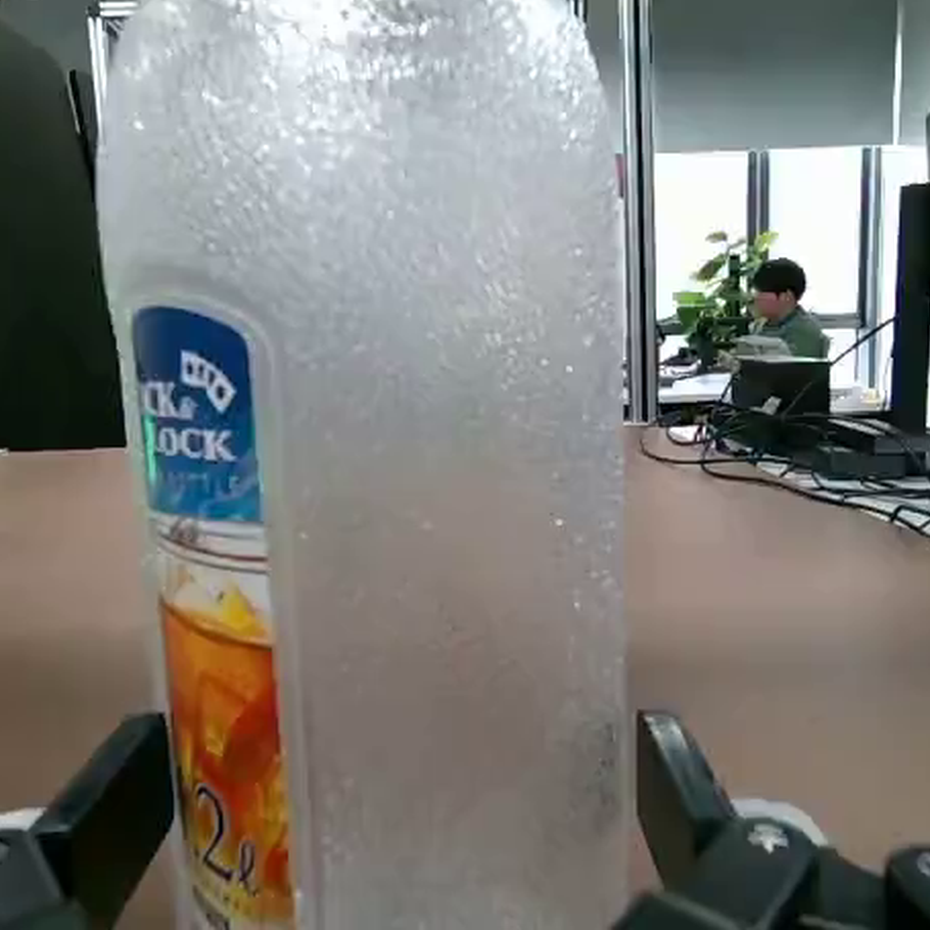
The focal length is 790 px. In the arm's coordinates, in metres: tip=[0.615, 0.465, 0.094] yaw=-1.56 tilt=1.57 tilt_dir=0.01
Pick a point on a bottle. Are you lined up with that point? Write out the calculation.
Bottle: pixel (432, 460)
Going straight down, the gripper lands: below the image
Offset right in the image ≈ 0.007 m
Offset up in the image ≈ -0.034 m (measured parallel to the ground, though from here the point appears above the landing spot)
Image right, in the arm's axes = (cos(yaw), sin(yaw)) = (cos(-1.56), sin(-1.56)) = (0.011, -1.000)
Image up, in the arm's axes = (-sin(yaw), cos(yaw)) = (1.000, 0.011)
Move = offset right × image right + offset up × image up = 0.007 × (0.011, -1.000) + (-0.034) × (1.000, 0.011) = (-0.034, -0.007) m
New position = tip + move = (0.615, 0.465) + (-0.034, -0.007) = (0.581, 0.458) m
Length of the move = √((-0.034)² + (-0.007)²) = 0.035 m
Lined up (within 0.02 m)? 0.035 ≥ 0.02, so no
